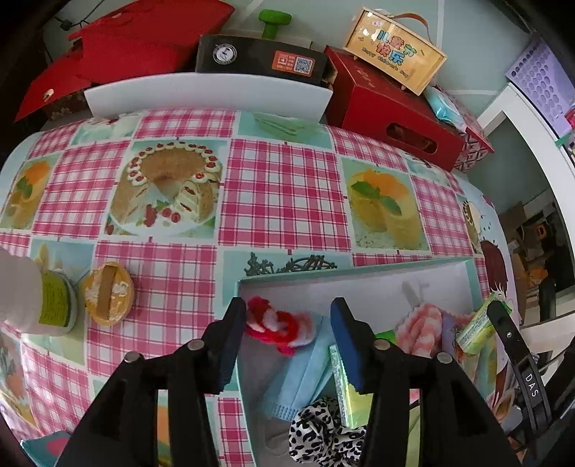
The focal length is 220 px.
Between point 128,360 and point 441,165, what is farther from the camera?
point 441,165

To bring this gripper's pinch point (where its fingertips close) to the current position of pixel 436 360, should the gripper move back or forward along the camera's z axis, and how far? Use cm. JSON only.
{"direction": "back", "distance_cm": 6.8}

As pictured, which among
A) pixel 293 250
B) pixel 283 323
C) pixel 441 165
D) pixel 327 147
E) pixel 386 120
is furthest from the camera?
pixel 441 165

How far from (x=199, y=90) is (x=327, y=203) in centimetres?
23.7

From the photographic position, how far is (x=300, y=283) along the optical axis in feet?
0.584

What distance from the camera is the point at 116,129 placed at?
0.184m

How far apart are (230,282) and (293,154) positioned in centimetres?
15.0

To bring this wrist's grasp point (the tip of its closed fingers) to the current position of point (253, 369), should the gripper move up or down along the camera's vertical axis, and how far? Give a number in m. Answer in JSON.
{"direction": "down", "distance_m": 0.056}

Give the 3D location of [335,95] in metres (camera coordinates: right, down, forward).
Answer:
(0.091, -0.279, 0.330)

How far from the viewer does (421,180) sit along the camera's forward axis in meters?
0.274

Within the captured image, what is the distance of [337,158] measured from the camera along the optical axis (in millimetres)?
241

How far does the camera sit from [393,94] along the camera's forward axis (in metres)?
0.307

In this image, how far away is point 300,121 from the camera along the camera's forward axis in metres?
0.252

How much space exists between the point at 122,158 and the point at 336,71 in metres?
0.309

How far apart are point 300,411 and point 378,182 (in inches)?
9.86

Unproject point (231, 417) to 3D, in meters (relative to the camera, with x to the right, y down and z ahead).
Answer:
(-0.043, 0.132, 0.129)

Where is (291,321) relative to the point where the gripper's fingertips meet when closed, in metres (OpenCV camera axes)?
(0.004, 0.013, 0.006)

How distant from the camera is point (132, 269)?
0.499ft

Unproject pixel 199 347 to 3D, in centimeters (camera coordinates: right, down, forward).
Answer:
(-3.3, 3.8, 7.3)

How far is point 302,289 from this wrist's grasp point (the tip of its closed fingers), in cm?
4.9

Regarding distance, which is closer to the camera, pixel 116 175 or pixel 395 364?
pixel 395 364

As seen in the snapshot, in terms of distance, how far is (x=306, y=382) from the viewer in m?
0.132

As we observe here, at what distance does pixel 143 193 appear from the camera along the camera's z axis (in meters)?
0.174

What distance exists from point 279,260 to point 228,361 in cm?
11.4

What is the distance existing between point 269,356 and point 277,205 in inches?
5.16

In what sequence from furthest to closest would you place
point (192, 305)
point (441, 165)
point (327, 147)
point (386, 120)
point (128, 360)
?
point (441, 165), point (386, 120), point (327, 147), point (192, 305), point (128, 360)

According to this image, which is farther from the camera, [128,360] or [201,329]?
[201,329]
